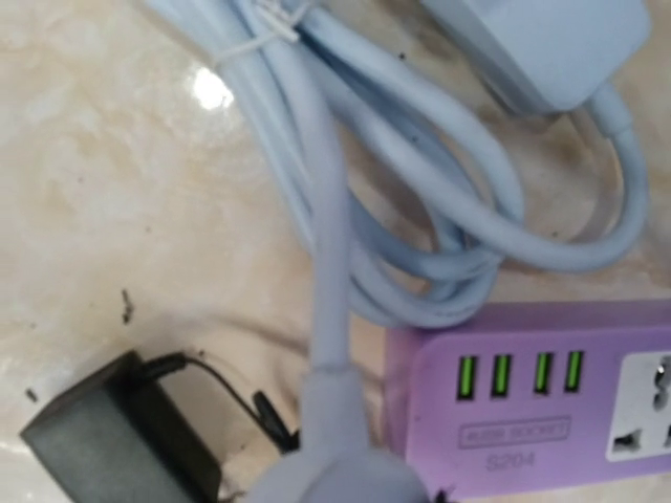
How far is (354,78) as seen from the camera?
0.131 metres

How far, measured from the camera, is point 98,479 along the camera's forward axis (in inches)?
5.14

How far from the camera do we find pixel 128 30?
0.458 feet

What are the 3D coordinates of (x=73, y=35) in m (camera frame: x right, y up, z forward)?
(-0.073, 0.062, 0.138)

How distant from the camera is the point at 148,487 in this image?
132 millimetres

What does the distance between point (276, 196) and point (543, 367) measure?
0.287 ft

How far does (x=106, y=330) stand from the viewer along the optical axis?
0.151 metres

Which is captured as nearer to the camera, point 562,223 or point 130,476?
point 130,476

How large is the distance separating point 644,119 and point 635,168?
1.09 inches

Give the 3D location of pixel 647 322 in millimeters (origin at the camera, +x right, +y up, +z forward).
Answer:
(92, -21, 141)

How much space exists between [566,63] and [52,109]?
0.141 m

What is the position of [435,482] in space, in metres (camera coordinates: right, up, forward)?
(0.028, -0.062, 0.135)

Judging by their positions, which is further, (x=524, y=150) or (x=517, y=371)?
(x=524, y=150)

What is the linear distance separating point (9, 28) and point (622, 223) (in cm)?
18.7

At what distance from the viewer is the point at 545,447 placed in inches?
5.40

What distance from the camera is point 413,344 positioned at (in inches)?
5.25

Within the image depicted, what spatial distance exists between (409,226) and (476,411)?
0.183 feet

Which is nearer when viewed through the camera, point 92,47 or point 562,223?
point 92,47

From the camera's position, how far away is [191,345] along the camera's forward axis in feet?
0.506

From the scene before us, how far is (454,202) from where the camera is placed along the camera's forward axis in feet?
0.409

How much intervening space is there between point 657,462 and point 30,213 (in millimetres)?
203
